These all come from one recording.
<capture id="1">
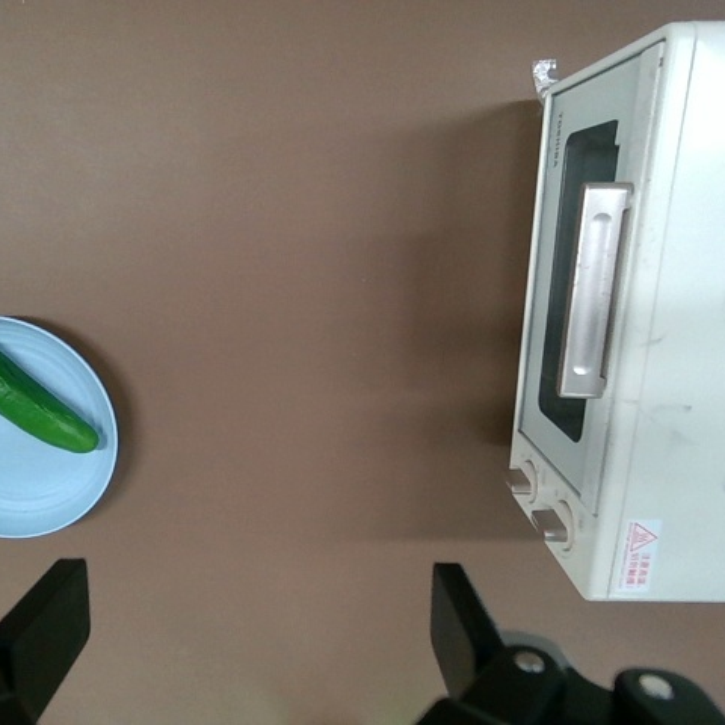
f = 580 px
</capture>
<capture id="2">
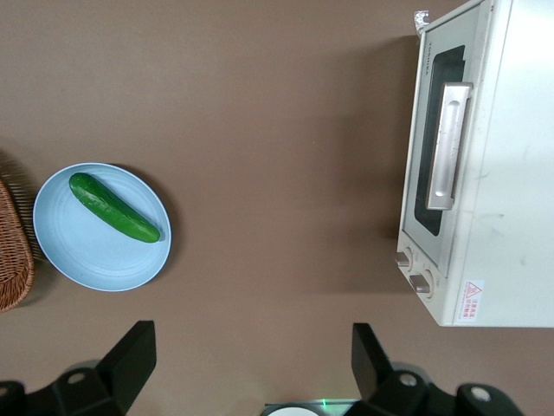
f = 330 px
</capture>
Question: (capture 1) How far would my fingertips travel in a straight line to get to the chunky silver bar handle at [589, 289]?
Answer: Approximately 28.7 centimeters

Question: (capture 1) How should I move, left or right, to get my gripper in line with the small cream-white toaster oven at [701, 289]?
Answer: Right

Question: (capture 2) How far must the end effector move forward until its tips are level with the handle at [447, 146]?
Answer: Approximately 20.6 centimeters

